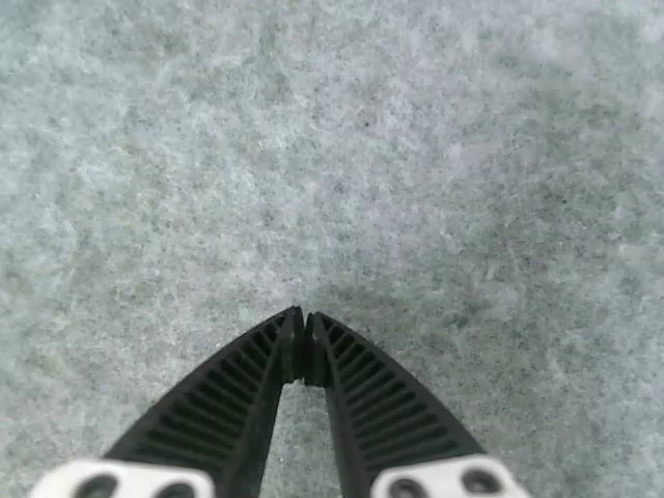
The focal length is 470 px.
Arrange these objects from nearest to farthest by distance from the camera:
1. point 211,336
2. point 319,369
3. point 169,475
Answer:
1. point 169,475
2. point 319,369
3. point 211,336

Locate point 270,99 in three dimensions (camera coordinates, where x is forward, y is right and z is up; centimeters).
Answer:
(14.3, -1.7, 4.4)

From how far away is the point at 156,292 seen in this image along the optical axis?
13.6 centimetres

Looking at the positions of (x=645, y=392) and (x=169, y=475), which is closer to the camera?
(x=169, y=475)

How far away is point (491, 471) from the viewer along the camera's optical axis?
0.240ft

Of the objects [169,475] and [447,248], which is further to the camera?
[447,248]

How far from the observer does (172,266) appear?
0.137m

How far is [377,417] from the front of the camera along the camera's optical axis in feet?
0.291

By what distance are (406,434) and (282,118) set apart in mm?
97

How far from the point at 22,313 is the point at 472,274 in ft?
0.426

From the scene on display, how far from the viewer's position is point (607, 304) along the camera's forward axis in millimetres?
145

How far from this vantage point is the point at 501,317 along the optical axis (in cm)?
14.2

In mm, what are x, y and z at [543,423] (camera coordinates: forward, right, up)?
(140, 64, -54)

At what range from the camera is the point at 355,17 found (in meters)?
0.148

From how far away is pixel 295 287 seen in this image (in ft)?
0.454

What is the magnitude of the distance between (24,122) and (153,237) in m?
0.050

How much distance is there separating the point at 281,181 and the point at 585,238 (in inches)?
3.75

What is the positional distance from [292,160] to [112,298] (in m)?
0.065

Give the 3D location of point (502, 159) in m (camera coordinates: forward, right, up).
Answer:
(0.147, 0.055, 0.026)

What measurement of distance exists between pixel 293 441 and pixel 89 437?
5.6 cm

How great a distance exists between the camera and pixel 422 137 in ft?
0.478

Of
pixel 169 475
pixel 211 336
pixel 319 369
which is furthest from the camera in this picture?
pixel 211 336

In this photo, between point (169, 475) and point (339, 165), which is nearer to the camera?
point (169, 475)
